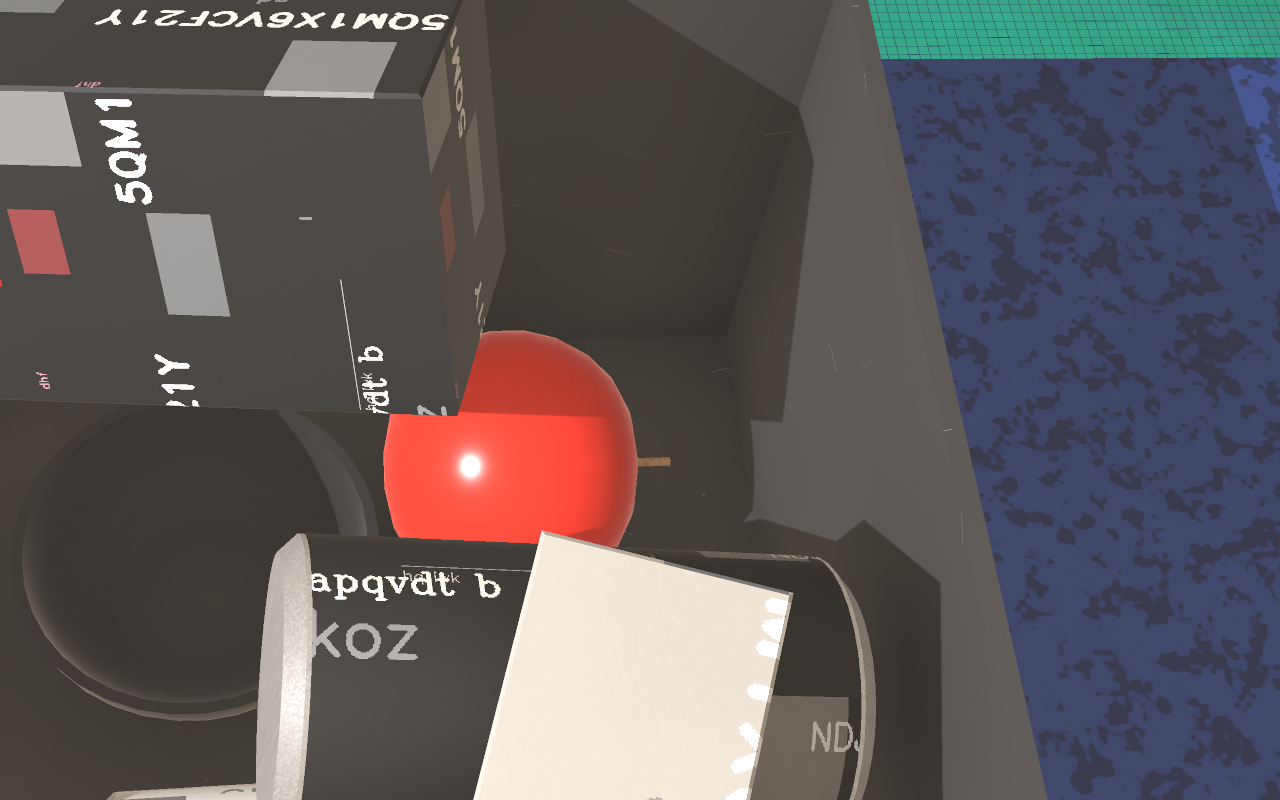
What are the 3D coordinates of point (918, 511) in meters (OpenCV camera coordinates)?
(0.061, 0.024, 0.390)

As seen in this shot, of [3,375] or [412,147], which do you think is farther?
[3,375]

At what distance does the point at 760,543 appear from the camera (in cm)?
53.9

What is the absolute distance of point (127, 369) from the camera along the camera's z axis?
386mm

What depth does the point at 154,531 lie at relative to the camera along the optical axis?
513 millimetres

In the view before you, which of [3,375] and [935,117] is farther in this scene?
[935,117]

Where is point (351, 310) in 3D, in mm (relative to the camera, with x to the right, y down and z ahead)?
(-60, -19, 371)

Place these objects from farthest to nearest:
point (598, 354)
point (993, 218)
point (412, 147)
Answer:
point (993, 218)
point (598, 354)
point (412, 147)

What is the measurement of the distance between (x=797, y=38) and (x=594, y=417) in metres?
0.11

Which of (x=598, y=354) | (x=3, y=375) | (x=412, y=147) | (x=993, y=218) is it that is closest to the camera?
(x=412, y=147)

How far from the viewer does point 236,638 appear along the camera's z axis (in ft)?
1.64

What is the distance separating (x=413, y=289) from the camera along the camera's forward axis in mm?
366

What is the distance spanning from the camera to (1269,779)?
0.53 m

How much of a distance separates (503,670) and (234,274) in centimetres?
9.9

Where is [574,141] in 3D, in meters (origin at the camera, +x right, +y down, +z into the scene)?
(-0.018, -0.070, 0.484)

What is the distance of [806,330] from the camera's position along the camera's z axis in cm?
48.0

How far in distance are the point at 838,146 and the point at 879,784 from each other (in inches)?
6.15

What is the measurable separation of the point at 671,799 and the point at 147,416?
23.9 centimetres

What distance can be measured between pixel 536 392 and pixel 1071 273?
9.12 inches

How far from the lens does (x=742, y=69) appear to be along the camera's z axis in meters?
0.47

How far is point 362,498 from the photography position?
1.607 ft

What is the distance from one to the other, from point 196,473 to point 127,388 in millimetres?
128
